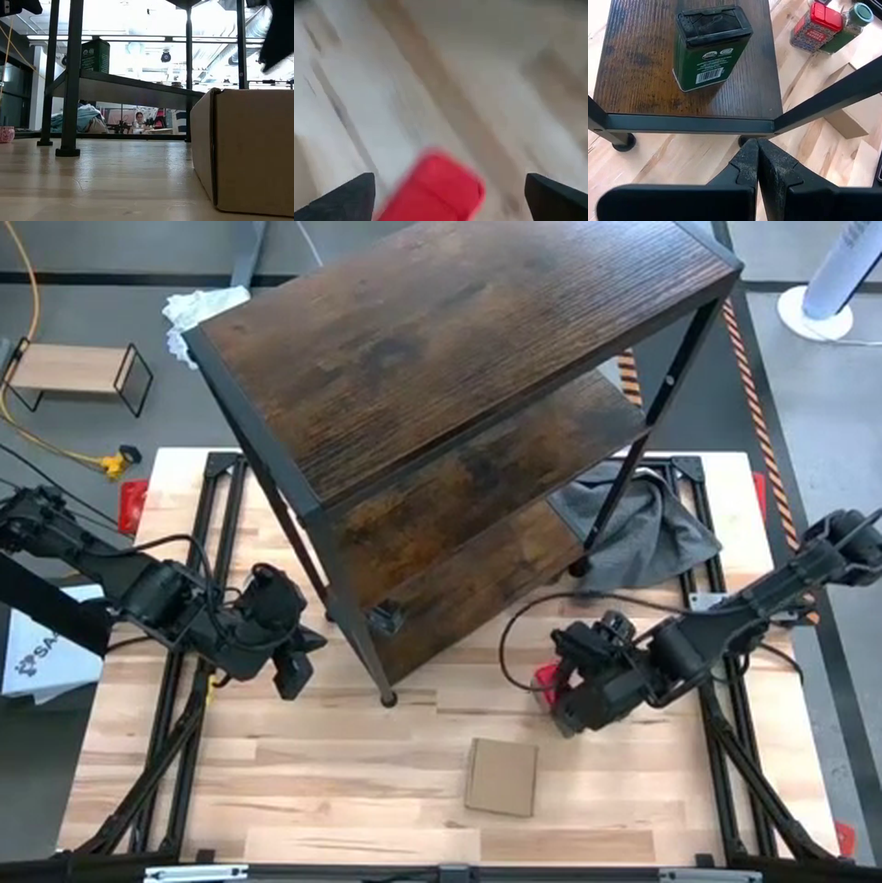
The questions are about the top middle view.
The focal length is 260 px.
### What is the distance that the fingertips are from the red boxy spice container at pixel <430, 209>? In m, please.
The red boxy spice container at pixel <430, 209> is located 0.050m from the end effector's fingertips.

